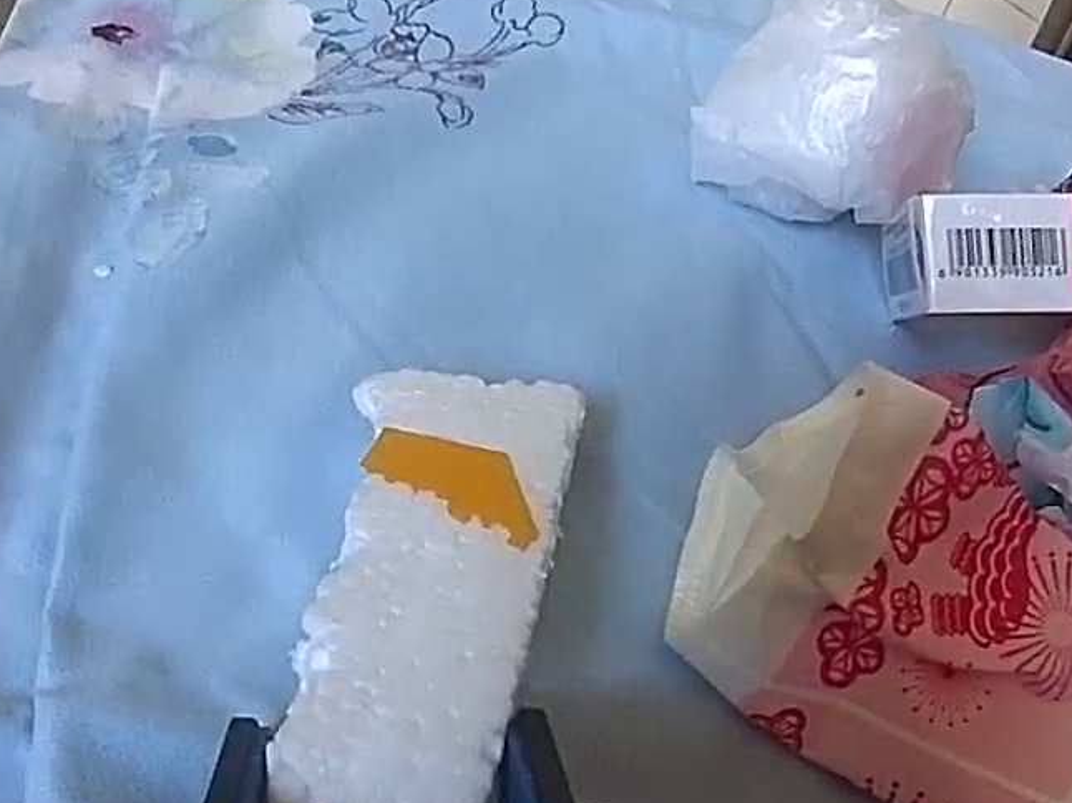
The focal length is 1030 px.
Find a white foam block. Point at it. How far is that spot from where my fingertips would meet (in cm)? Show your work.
Where the fingertips would meet: at (390, 754), depth ≈ 13.1 cm
White foam block: at (425, 644), depth ≈ 12.4 cm
Ahead = object depth - fingertip depth = 12.4 - 13.1 = -0.7 cm
Right of the fingertips ≈ 0.4 cm
Down from the fingertips ≈ -1.6 cm
Distance = √(ahead² + right² + down²) = √((-0.7)² + 0.4² + (-1.6)²) = 1.8 cm
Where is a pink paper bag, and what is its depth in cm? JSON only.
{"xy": [931, 644], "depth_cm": 12.9}
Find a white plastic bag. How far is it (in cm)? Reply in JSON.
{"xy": [832, 113], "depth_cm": 18.4}
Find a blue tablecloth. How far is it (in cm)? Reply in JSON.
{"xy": [135, 428], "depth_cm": 16.1}
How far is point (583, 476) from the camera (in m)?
0.169
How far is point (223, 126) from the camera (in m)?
0.210
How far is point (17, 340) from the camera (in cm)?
16.5
